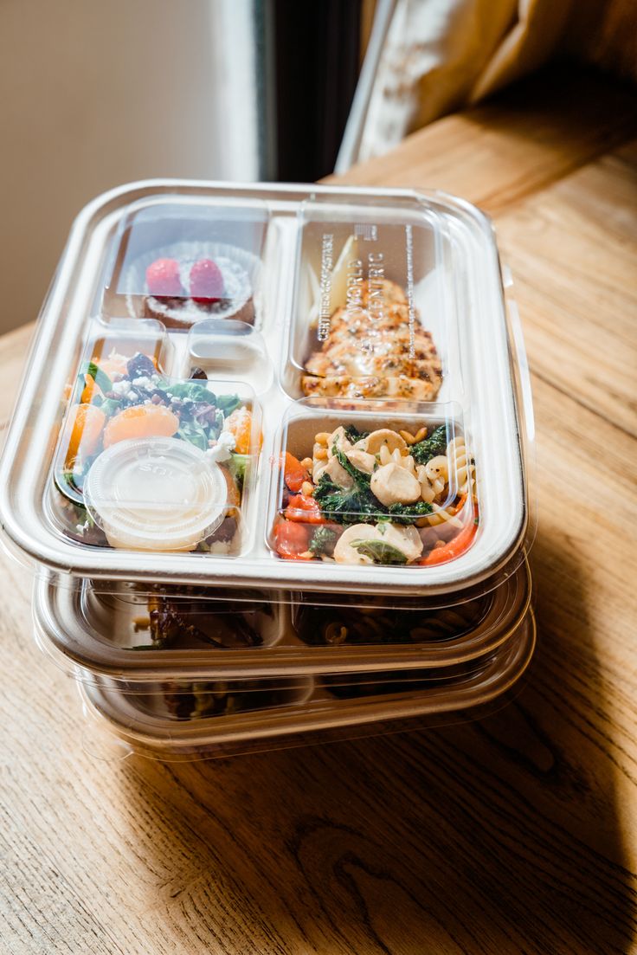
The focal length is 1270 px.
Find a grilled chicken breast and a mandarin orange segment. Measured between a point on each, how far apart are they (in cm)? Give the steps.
Grilled chicken breast: pixel (376, 352), depth ≈ 64.6 cm
Mandarin orange segment: pixel (140, 423), depth ≈ 59.2 cm
Offset across the image ≈ 11.8 cm
Depth offset = 64.6 − 59.2 = 5.4 cm
Straight-line distance = √(offset across the image² + depth offset²) = √(11.8² + 5.4²) = 13.0 cm
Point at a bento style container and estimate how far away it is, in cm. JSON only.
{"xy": [263, 633], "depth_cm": 58.1}
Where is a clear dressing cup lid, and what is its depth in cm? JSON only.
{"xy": [155, 494], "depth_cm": 57.0}
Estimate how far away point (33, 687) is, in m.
0.630
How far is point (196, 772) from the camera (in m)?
0.606
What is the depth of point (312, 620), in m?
0.579
